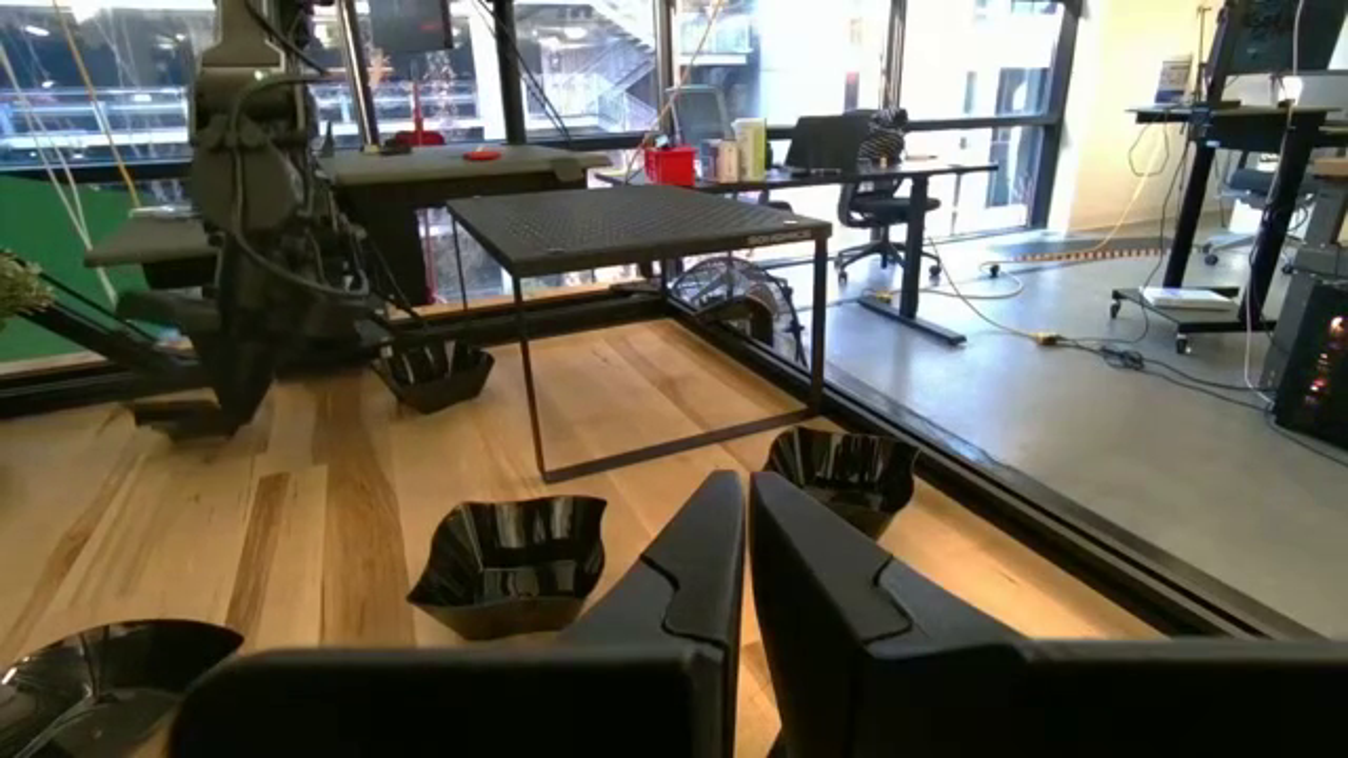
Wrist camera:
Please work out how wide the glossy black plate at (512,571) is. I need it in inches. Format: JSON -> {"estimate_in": 3.5}
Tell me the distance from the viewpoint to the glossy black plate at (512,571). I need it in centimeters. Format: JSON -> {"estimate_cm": 35.7}
